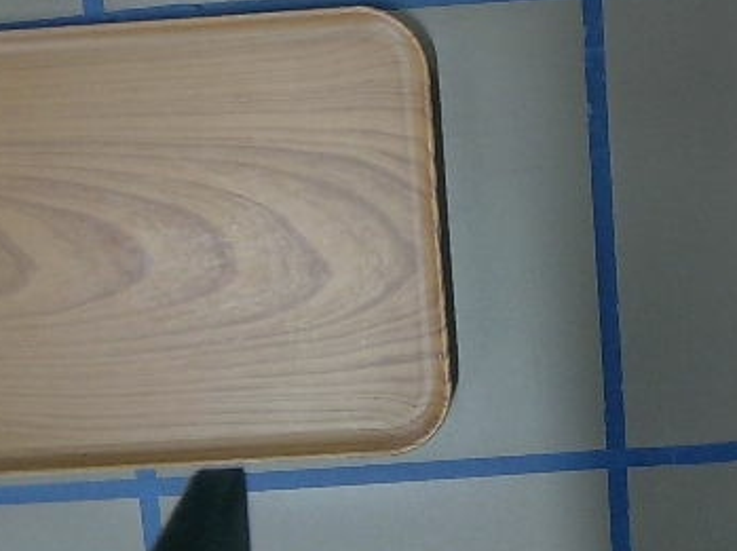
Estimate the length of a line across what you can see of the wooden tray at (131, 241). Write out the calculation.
Actual span ≈ 22.4 cm
Edge pixels: (111, 26), (140, 462)
Apparent span = √((140 - 111)² + (462 - 26)²) = 437 px
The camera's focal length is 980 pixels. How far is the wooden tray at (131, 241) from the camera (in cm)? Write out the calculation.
Depth = focal length · actual span / apparent span = 980 · 22.4 / 437 = 50.2 cm
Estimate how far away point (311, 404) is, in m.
0.501
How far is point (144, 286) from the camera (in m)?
0.496
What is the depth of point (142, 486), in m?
0.509
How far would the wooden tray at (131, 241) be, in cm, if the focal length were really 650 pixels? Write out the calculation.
Depth = focal length · actual span / apparent span = 650 · 22.4 / 437 = 33.3 cm
